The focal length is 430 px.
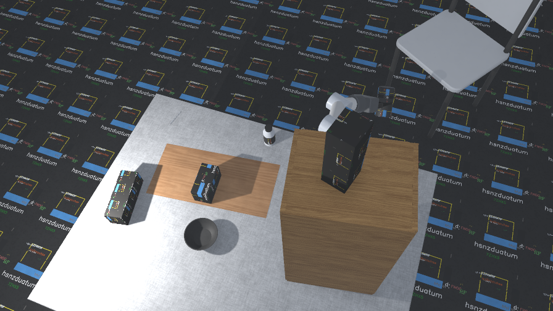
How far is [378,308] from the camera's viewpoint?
1.480 meters

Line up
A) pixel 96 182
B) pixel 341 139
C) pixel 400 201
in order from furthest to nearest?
1. pixel 96 182
2. pixel 400 201
3. pixel 341 139

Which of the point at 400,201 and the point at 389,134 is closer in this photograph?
the point at 400,201

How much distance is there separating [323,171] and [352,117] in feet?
0.571

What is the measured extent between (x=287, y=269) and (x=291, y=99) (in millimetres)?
1489

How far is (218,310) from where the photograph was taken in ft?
4.909

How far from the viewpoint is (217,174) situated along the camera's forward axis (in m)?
1.702

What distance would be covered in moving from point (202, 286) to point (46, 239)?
1.232 metres

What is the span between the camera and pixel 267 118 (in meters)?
2.646

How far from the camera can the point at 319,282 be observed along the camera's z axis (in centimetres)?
148.5

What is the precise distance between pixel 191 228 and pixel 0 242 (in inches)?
53.25

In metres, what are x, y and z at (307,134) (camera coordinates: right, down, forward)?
(0.079, -0.053, 1.104)

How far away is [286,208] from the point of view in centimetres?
100.5

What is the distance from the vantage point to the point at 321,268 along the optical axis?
132.6 centimetres

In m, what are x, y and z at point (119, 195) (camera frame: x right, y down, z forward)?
(-0.598, 0.154, 1.647)

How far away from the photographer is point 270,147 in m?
1.819

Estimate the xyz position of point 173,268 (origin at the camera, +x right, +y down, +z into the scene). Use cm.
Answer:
(-37.6, 41.2, 157.6)

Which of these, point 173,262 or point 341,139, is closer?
point 341,139

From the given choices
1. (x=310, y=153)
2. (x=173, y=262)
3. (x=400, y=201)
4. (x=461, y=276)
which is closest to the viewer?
(x=400, y=201)

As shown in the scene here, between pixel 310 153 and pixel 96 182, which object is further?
pixel 96 182

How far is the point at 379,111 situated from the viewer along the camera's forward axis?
176.7cm

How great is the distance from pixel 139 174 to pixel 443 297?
4.996ft

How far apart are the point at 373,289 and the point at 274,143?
0.711 m
